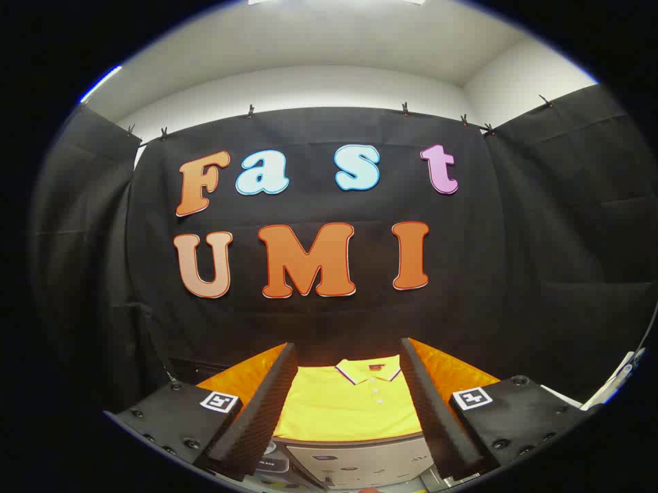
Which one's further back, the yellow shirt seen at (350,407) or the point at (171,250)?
The point at (171,250).
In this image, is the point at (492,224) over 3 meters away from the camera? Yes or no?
No.
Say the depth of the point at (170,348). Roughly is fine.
About 0.96 meters.
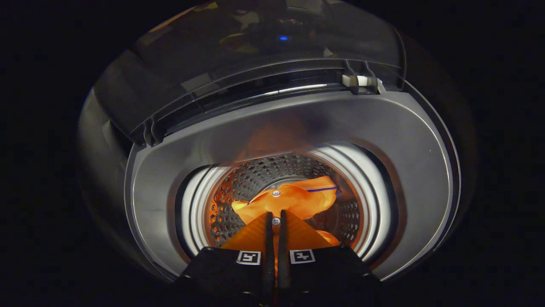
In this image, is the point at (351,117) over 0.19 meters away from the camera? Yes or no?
No.
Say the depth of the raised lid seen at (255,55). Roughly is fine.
About 0.08 meters.
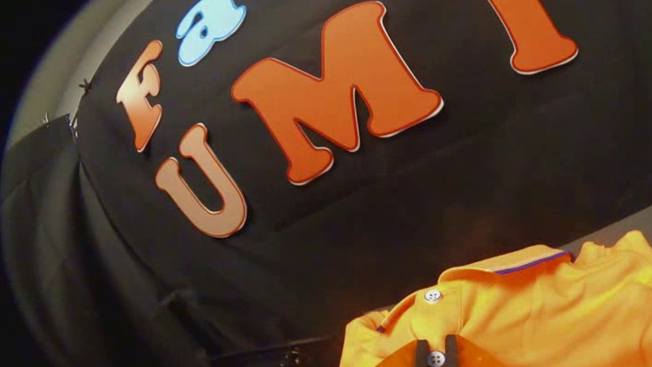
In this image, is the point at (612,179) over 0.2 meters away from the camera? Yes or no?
Yes.
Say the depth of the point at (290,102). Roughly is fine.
About 0.71 meters.
